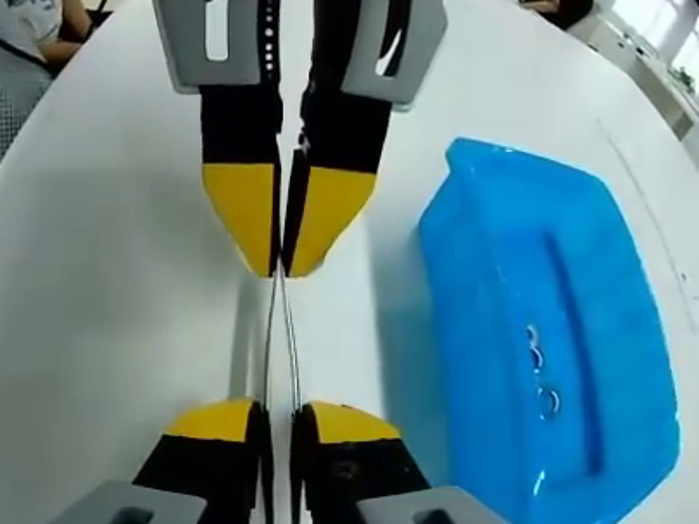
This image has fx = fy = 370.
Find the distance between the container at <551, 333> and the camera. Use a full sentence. Seen from the camera, the container at <551, 333> lies at a depth of 18 cm.
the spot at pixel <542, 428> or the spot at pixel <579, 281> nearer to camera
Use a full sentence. Of the spot at pixel <542, 428> and the spot at pixel <579, 281>, nearest the camera position is the spot at pixel <542, 428>.
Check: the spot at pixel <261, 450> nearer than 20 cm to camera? Yes.
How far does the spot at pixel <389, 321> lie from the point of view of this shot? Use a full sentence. From the viewpoint of this photo, the spot at pixel <389, 321> is 16 cm away.
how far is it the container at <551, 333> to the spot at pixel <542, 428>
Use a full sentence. The segment joining the container at <551, 333> and the spot at pixel <542, 428> has a length of 5 cm.
